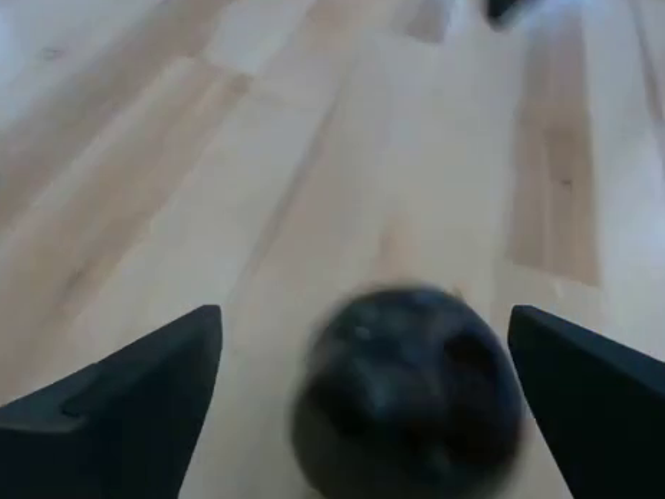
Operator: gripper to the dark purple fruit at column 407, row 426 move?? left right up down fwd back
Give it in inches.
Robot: 0.2 inches right, 0.6 inches down and 0.6 inches back
